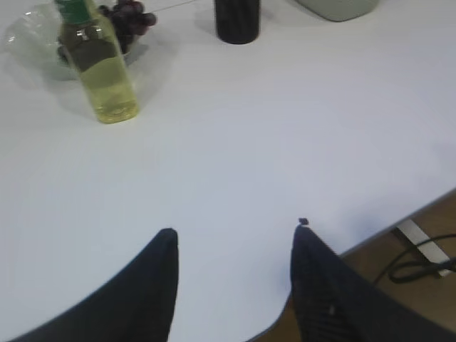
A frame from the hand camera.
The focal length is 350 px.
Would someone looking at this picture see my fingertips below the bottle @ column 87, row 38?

Yes.

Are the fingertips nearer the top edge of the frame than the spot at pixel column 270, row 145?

No.

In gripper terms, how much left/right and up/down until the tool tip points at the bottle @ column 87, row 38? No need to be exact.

16 centimeters left; 6 centimeters up.

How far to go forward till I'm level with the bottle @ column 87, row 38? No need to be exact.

32 centimeters.

